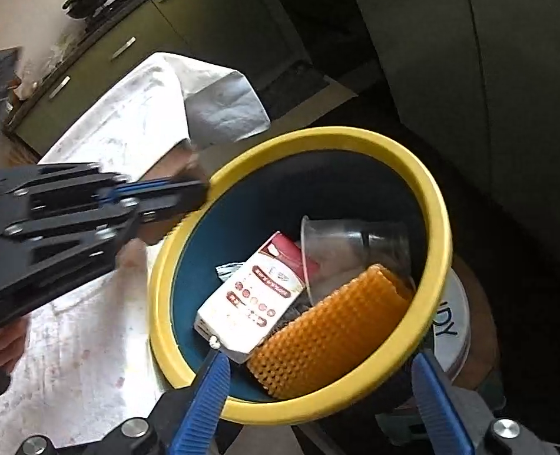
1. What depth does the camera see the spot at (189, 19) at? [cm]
137.4
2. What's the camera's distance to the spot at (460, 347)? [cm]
37.6
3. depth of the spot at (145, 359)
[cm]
20.5
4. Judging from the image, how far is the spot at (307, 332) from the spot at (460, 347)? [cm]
24.4
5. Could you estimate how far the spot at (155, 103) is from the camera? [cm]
40.0
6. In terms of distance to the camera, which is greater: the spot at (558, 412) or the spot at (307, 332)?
spot at (558, 412)
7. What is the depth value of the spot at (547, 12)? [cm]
29.7
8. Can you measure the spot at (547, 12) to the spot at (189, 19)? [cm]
144.9
